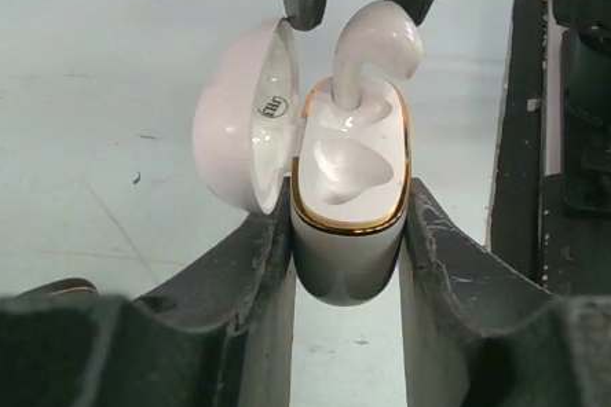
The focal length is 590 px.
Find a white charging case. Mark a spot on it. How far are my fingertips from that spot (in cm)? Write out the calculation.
Where the fingertips would meet: at (354, 189), depth ≈ 14.9 cm
White charging case: at (264, 136), depth ≈ 10.6 cm
Forward = object depth − fingertip depth = 10.6 − 14.9 = -4.3 cm
Right of the fingertips ≈ -1.5 cm
Down from the fingertips ≈ -1.4 cm
Total distance = √(forward² + right² + down²) = √((-4.3)² + (-1.5)² + (-1.4)²) = 4.8 cm
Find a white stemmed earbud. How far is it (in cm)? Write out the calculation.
Location: (379, 41)
Edges: (334, 73), (415, 26)
Span in the image = √((415 − 334)² + (73 − 26)²) = 94 px
Physical span ≈ 2.0 cm
Distance = focal length × physical span ÷ span in the image = 590 × 2.0 ÷ 94 = 12.6 cm
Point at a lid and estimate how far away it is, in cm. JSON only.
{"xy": [249, 102], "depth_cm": 10.3}
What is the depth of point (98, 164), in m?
0.450
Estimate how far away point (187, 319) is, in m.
0.065
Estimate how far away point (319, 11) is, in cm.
12.3
